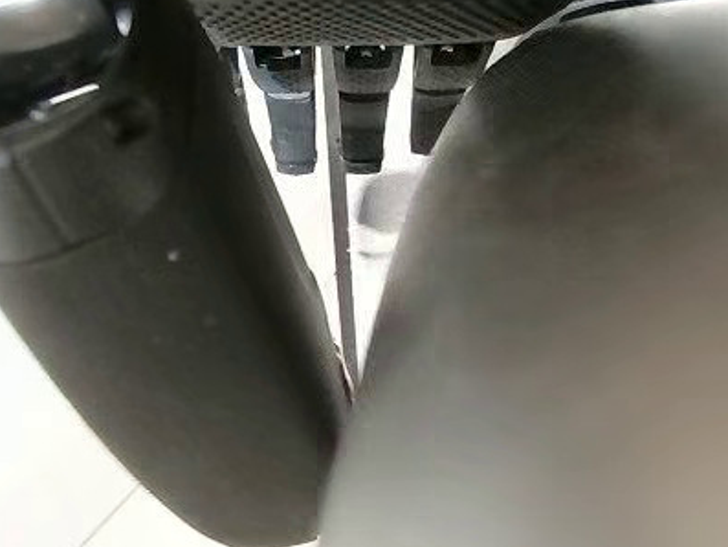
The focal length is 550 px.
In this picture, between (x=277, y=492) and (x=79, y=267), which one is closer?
(x=79, y=267)

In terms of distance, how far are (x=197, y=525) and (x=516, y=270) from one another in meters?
0.06

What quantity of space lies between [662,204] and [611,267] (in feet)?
0.03

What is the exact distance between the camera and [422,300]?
0.08 m

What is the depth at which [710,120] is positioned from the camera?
75 millimetres

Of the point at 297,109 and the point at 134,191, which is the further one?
the point at 297,109

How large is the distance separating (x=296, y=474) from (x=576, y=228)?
0.05m

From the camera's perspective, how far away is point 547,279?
2.78 inches

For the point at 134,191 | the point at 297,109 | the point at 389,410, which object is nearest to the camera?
the point at 134,191

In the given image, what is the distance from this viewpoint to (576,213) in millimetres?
75

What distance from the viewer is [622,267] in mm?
67

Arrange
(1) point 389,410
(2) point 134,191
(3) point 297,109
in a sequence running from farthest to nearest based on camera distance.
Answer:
(3) point 297,109, (1) point 389,410, (2) point 134,191

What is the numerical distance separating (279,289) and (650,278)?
42 millimetres

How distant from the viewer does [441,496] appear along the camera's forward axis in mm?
63

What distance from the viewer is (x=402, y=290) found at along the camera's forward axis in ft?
0.28

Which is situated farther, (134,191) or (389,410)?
(389,410)

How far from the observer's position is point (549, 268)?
71 mm

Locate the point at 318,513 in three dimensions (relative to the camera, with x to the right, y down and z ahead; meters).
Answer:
(-0.007, 0.036, 0.084)

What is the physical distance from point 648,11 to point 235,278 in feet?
0.27

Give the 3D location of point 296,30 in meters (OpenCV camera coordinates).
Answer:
(-0.011, -0.038, 0.085)

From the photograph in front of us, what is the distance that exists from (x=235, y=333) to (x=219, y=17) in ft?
0.15

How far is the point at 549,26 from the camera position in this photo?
0.325 feet

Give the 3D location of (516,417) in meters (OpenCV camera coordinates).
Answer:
(0.016, 0.016, 0.063)
